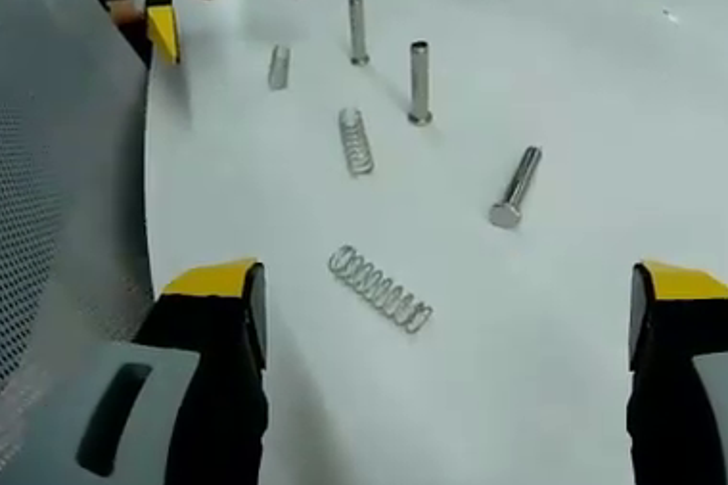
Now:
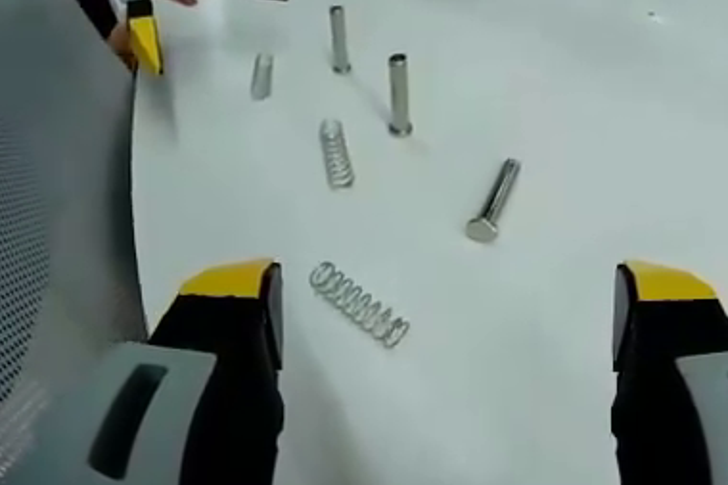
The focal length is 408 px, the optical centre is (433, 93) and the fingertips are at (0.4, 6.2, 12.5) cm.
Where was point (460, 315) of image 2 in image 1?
[483, 301]
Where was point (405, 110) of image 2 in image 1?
[425, 98]
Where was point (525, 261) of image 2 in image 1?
[547, 249]
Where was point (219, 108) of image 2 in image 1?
[236, 97]
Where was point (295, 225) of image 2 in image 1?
[313, 212]
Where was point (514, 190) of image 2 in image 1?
[535, 176]
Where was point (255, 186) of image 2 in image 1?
[273, 173]
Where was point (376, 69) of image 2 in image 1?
[394, 60]
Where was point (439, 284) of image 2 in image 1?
[461, 270]
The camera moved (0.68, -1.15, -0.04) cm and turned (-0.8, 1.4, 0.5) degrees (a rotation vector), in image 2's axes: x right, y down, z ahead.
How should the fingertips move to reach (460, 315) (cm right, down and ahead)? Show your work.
Match in image 1: (483, 301)
Lens distortion: too large to triangulate
Depth ≈ 16.9 cm
Right of the camera ≈ 1.2 cm
Down from the camera ≈ 10.3 cm
Offset = (right, down, depth) − fingertips = (1.2, 10.3, 16.9) − (0.4, 6.2, 12.5) = (0.8, 4.1, 4.4) cm
Between the fingers? no
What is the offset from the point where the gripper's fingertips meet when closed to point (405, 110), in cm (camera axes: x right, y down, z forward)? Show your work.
Match in image 1: (425, 98)
Lens distortion: small
Without the rotation = (425, 98) rotated by (0.8, -1.4, -0.5) degrees = (415, 92)
Disparity in y = 92 − 110 = -18 px
Pixels from centre = 92 − 93 = -1 px
Depth = (focal length × move down − pixels from centre × move ahead) ÷ disparity = (408 × (-1.15) − (-1) × (-0.04)) ÷ (-18) = (-469.2 − 0.04) ÷ (-18) = -469.24 ÷ (-18) = 26.1 cm
Right of the camera = (x − centre x) × depth ÷ focal length = (405 − 433) × 26.1 ÷ 408 = -1.8 cm
Down from the camera = (y − centre y) × depth ÷ focal length = (110 − 93) × 26.1 ÷ 408 = 1.1 cm
Offset = (right, down, depth) − fingertips = (-1.8, 1.1, 26.1) − (0.4, 6.2, 12.5) = (-2.2, -5.1, 13.6) cm
Between the fingers? no
